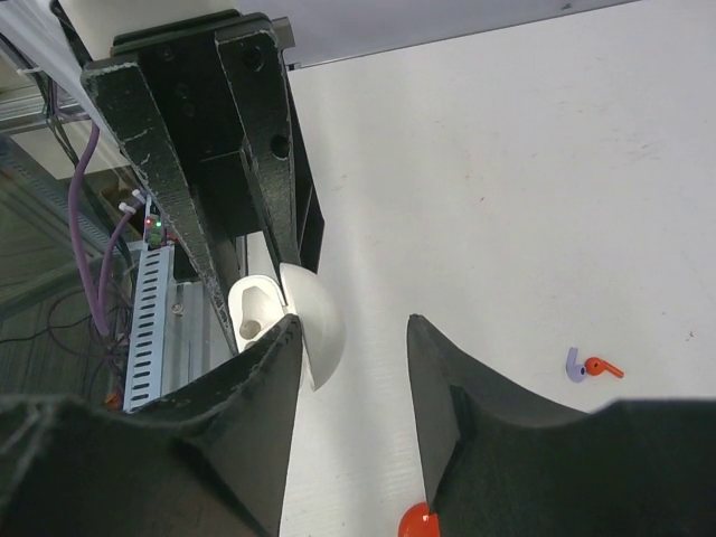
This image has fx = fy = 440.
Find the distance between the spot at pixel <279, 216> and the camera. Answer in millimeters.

174

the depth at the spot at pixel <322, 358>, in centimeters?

16.4

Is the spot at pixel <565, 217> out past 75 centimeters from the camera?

No

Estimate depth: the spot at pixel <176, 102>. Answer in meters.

0.173

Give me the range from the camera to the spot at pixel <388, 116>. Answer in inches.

22.5

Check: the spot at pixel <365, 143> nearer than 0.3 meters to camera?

No

